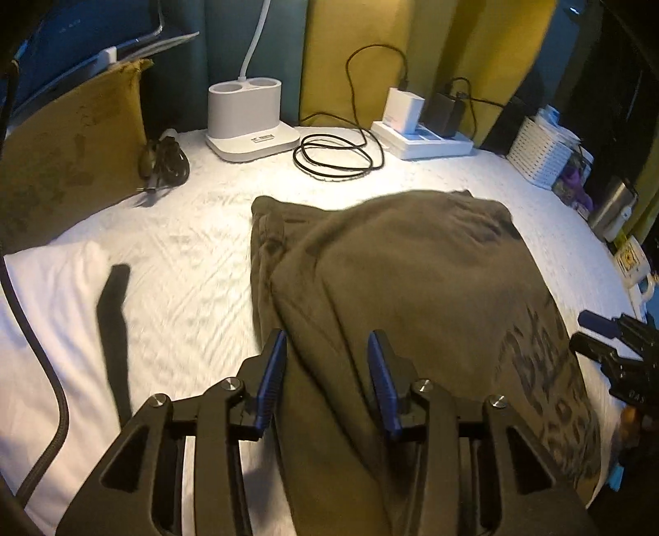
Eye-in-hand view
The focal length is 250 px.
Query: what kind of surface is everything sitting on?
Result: It's a surface covered with a white, textured cloth.
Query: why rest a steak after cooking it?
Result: Resting lets the juices settle back into the meat so less runs out when you cut it.
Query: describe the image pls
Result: A dark gripper is over a folded olive-brown garment on a white covering, with a white garment to the left, chargers and cables behind, and a white basket and mugs off to the right.
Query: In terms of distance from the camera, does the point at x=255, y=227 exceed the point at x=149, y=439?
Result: yes
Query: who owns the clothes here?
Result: Can't tell from the photo.
